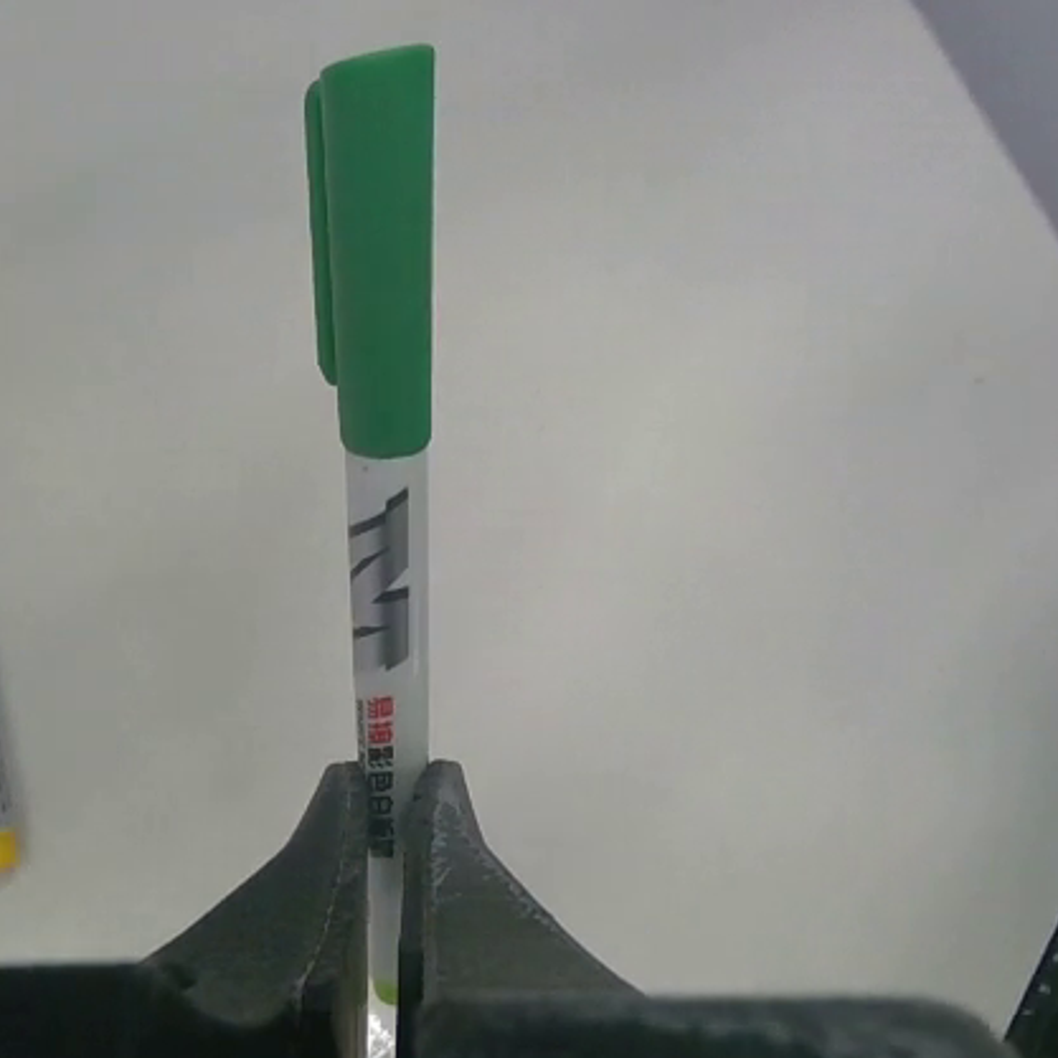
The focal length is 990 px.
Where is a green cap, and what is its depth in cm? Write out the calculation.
Position in the image: (371, 102)
Opposite edges: (370, 54), (370, 455)
Size in the image = 455 - 54 = 401 px
Real size: about 4.1 cm
Distance from the camera = focal length * real size / size in the image = 990 * 4.1 / 401 = 10.1 cm
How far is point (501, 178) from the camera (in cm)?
32.5
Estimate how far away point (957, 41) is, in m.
0.53
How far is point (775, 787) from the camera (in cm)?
32.0
